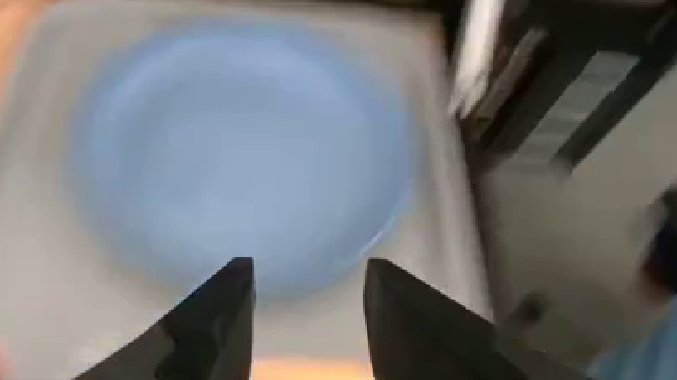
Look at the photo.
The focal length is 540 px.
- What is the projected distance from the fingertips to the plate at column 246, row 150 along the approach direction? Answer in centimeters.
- Estimated 31.2cm.
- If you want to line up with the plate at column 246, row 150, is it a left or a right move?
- left
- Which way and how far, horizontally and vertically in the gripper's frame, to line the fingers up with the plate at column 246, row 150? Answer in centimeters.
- You'd move 2.1cm left and 5.9cm down.
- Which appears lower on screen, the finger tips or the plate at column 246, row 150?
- In the image, the finger tips appear lower than the plate at column 246, row 150.
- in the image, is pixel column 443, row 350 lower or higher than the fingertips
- Pixel column 443, row 350 is lower in the image.
